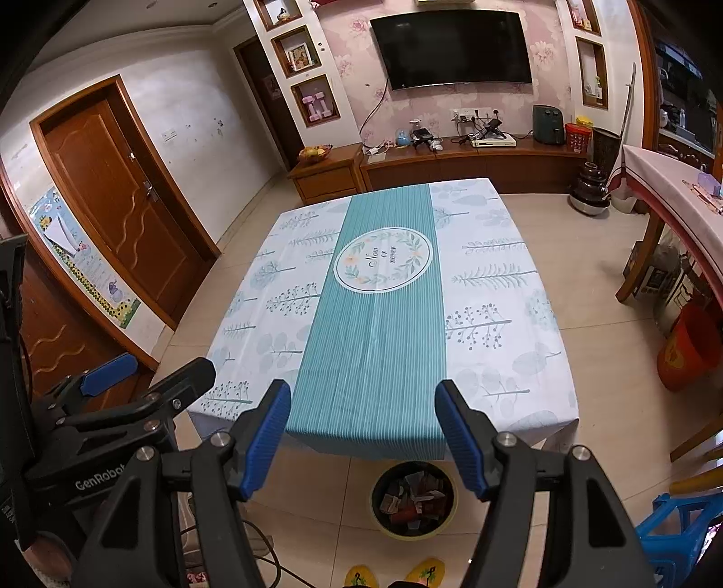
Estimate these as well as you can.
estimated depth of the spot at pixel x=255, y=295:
59 centimetres
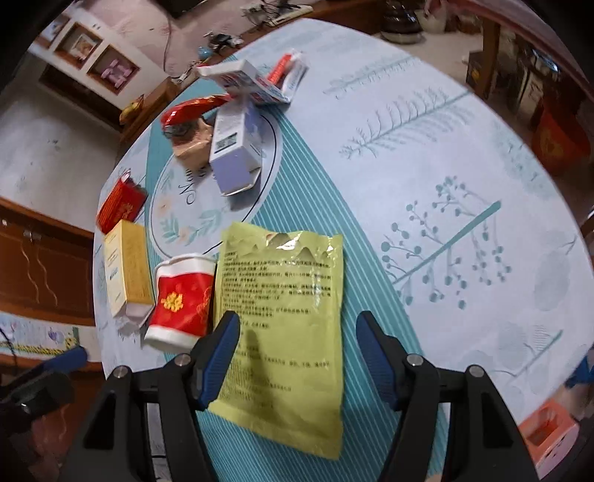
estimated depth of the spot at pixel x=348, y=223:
15 centimetres
